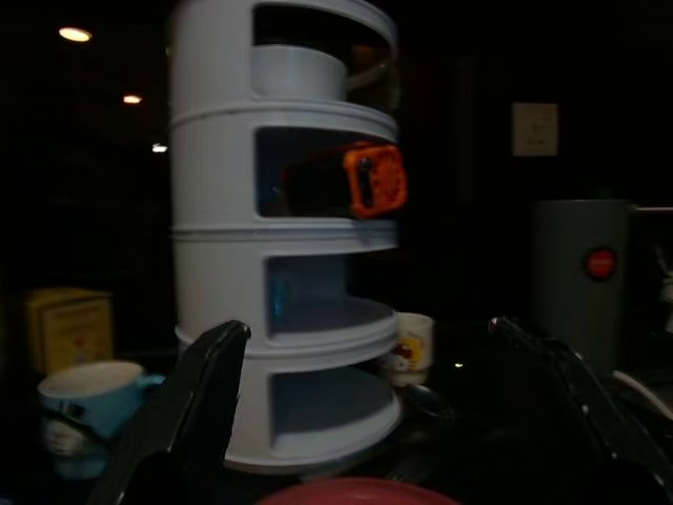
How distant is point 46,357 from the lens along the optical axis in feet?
1.530

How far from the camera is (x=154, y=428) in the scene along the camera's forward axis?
0.068 metres

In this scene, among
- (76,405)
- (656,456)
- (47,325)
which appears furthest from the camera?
(47,325)

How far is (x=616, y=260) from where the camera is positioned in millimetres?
574

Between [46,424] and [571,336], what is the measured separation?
619 mm

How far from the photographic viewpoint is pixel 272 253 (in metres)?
0.371

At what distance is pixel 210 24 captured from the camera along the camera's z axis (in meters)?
0.361

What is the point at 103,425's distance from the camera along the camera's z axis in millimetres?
379

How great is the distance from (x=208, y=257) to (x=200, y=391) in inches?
12.42

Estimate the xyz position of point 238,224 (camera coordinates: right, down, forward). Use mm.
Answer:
(-87, -23, 362)

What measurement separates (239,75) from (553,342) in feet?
1.130

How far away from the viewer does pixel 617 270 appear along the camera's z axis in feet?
1.891

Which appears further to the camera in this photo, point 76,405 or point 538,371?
point 76,405

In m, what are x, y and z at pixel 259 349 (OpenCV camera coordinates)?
(-0.071, 0.087, 0.376)

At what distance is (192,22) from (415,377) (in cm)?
47.8

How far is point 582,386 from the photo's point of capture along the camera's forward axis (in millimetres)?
75

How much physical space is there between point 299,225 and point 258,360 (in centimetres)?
12.5

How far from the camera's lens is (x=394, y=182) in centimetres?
38.0

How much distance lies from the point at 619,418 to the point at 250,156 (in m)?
0.334

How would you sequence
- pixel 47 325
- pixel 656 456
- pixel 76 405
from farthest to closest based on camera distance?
1. pixel 47 325
2. pixel 76 405
3. pixel 656 456

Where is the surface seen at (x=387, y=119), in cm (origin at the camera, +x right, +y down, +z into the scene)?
(4.7, -13.1, 42.2)

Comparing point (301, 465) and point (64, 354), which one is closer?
point (301, 465)

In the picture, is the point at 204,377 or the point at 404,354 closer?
the point at 204,377
